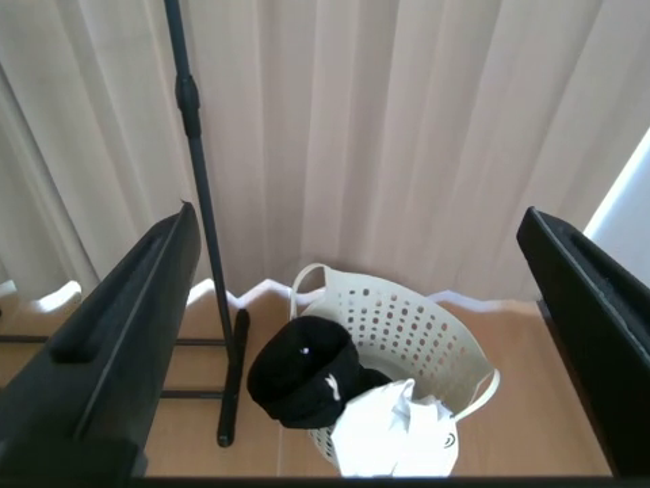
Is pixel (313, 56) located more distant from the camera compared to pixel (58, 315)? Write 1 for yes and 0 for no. 0
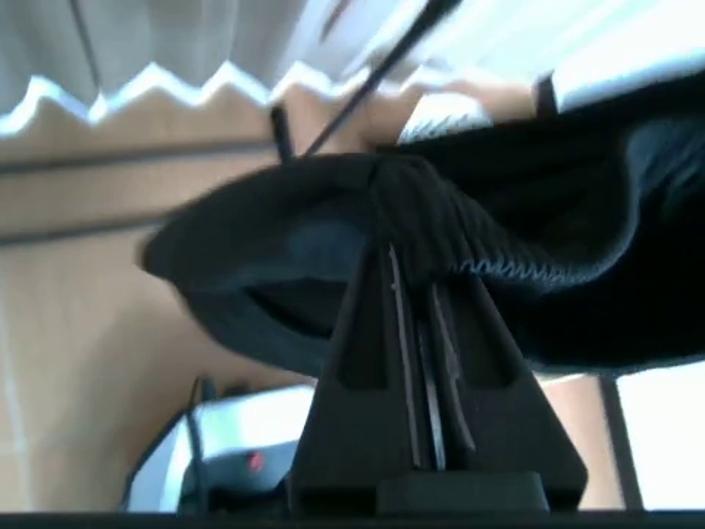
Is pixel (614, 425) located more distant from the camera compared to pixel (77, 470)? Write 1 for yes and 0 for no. 1
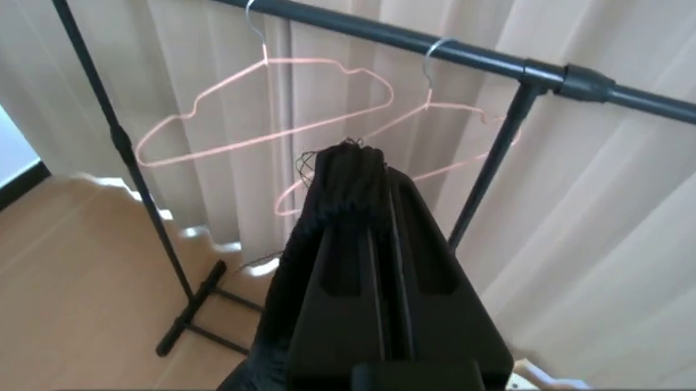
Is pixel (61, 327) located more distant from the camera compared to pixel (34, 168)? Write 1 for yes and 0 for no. 0
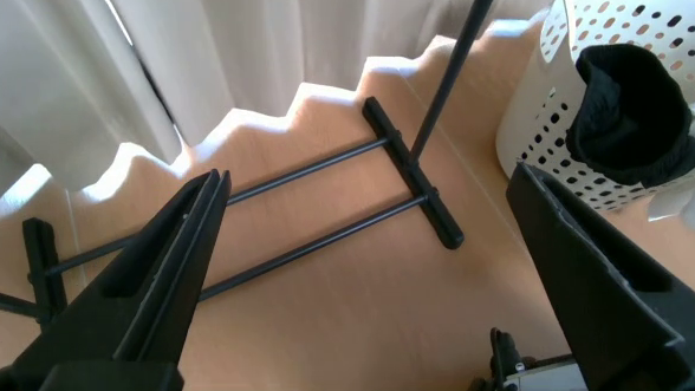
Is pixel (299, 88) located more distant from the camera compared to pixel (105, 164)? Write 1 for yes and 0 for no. 1
